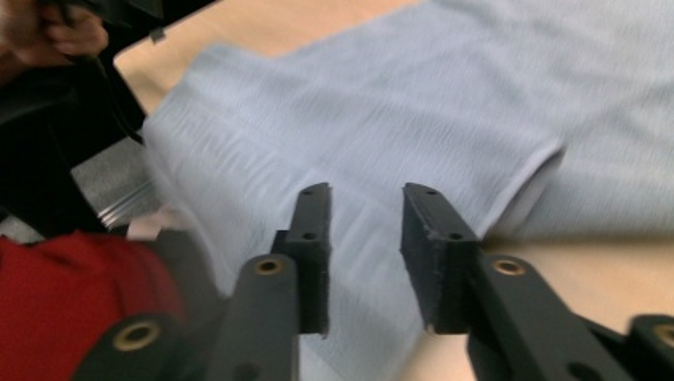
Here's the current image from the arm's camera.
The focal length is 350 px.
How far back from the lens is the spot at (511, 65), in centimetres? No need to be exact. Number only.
27
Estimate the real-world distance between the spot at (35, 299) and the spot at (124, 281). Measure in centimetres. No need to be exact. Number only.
5
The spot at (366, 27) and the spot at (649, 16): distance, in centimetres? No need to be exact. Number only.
24
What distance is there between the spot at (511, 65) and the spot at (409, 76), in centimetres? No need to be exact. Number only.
8
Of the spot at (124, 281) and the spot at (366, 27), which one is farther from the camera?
spot at (366, 27)
